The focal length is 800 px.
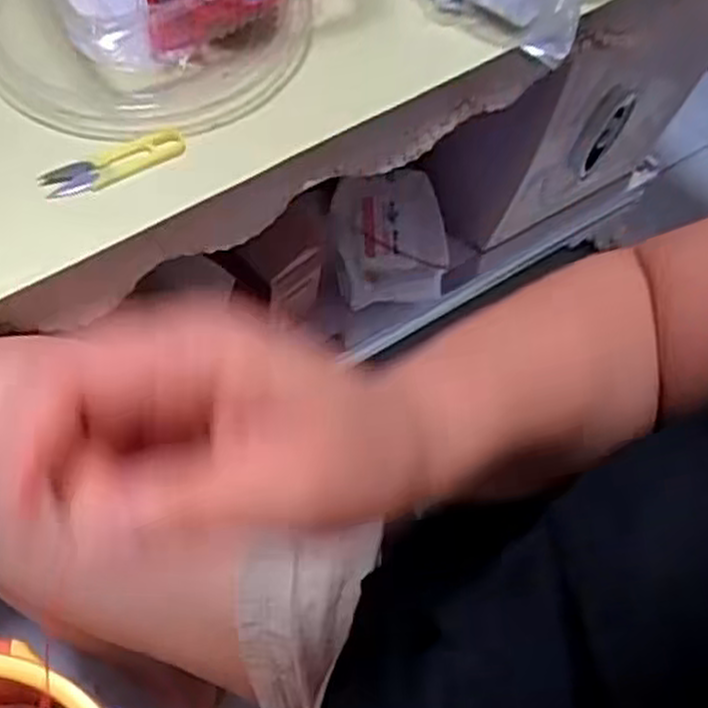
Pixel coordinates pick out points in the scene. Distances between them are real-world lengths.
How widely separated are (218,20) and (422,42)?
0.150m

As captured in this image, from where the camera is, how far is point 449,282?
94.2cm

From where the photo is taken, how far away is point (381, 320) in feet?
3.032

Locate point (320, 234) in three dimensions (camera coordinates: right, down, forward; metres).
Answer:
(-0.038, -0.112, 0.793)

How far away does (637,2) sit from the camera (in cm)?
70.0

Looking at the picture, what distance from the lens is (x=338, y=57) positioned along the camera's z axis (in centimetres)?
60.0

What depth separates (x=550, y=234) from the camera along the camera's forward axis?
1.051 metres

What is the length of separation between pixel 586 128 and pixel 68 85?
554mm

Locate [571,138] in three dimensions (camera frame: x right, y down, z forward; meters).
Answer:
(0.208, -0.211, 0.893)

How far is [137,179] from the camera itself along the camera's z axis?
0.501 metres

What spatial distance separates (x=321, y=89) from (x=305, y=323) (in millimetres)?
339

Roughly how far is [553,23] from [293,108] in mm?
193

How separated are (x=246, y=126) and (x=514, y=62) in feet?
0.696

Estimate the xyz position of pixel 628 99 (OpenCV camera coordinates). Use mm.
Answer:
(255, -241, 876)

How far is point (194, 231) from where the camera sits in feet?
1.704

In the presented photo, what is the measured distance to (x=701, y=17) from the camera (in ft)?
2.772

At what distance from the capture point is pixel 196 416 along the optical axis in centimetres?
19.9
